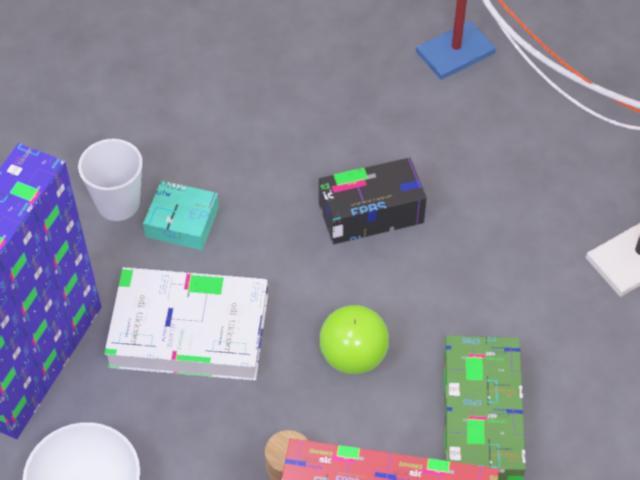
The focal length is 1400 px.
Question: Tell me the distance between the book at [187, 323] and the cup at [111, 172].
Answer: About 0.25 meters.

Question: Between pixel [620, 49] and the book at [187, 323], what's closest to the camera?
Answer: The book at [187, 323].

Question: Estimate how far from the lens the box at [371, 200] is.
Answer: About 1.75 meters.

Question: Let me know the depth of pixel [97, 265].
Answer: About 1.76 meters.

